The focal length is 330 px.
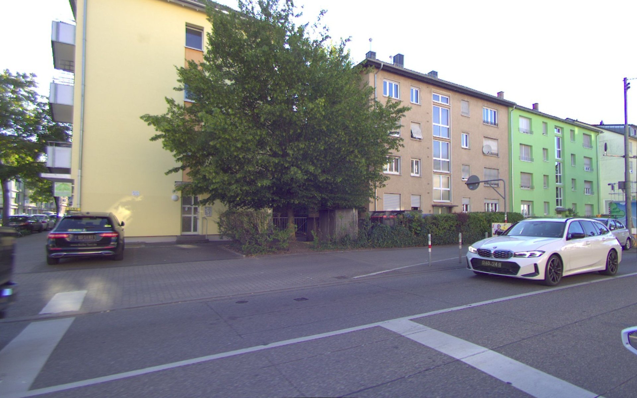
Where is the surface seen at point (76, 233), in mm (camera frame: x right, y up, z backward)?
(-6697, -837, -8942)

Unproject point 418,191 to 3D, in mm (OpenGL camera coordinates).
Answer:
(7642, 780, -25627)

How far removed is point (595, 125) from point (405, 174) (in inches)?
1655

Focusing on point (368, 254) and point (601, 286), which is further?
point (368, 254)

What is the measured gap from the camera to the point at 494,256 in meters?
7.71

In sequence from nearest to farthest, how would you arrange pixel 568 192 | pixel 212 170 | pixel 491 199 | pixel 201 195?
1. pixel 212 170
2. pixel 201 195
3. pixel 491 199
4. pixel 568 192

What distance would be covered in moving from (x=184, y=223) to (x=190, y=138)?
22.0 feet

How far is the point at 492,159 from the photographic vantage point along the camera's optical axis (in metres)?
30.6

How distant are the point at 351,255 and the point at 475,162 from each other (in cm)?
2288

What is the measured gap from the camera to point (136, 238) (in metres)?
15.8

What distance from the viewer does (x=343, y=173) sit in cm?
1175

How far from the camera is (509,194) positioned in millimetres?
31407

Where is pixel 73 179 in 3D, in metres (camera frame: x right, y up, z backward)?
(-11.10, 0.93, -14.67)

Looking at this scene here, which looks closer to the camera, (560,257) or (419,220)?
(560,257)

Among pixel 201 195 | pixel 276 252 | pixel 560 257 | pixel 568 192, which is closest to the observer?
pixel 560 257

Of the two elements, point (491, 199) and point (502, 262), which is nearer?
point (502, 262)

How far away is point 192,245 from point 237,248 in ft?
8.57

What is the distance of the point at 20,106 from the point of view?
2124 cm

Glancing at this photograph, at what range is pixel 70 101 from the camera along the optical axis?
15.1m

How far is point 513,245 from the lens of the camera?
24.1 ft

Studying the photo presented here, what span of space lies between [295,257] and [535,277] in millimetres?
6537

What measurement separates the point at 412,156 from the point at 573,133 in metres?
26.1

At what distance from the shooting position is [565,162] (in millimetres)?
37227
